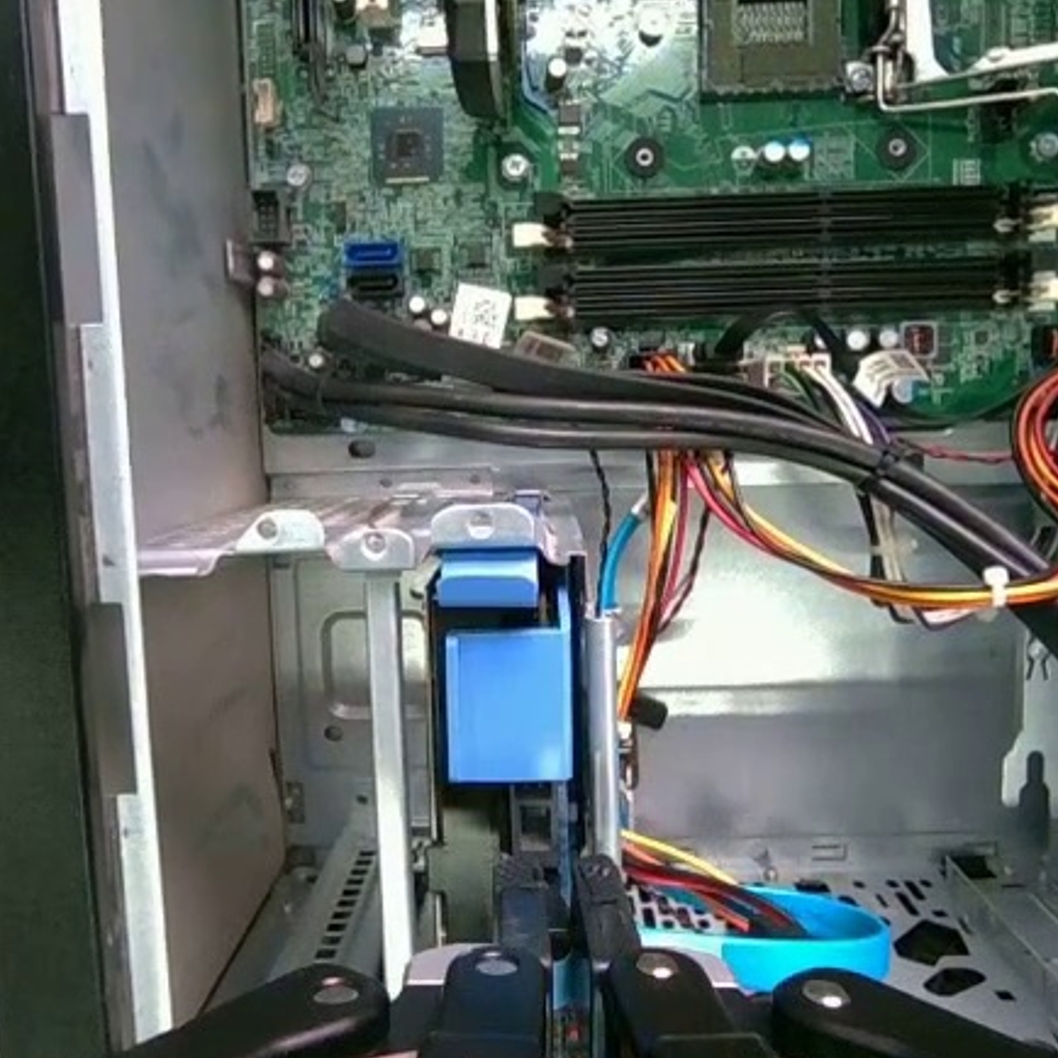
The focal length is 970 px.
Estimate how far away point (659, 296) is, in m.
0.288
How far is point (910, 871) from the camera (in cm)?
32.0
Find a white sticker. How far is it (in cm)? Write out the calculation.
Pixel: (481, 310)
Opposite edges: (451, 309), (508, 321)
Size in the image = √((508 − 451)² + (321 − 309)²) = 58 px
Physical size ≈ 1.4 cm
Depth = focal length × physical size / size in the image = 970 × 1.4 / 58 = 23.4 cm
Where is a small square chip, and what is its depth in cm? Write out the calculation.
Pixel: (773, 40)
Opposite edges: (700, 23), (842, 23)
Size in the image = 842 − 700 = 142 px
Physical size ≈ 4.1 cm
Depth = focal length × physical size / size in the image = 970 × 4.1 / 142 = 28.0 cm
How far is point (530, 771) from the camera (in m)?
0.165
